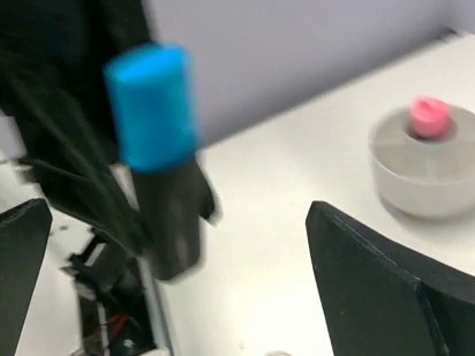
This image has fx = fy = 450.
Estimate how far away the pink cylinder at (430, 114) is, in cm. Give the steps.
Physical size: about 5.3 cm
Opposite edges: (429, 140), (432, 97)
Size in the image = sqrt((432 - 429)^2 + (140 - 97)^2) = 43 px
Depth = focal length * physical size / size in the image = 450 * 5.3 / 43 = 55.5 cm
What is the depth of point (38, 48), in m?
0.191
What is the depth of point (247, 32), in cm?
81.2
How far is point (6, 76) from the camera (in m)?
0.189
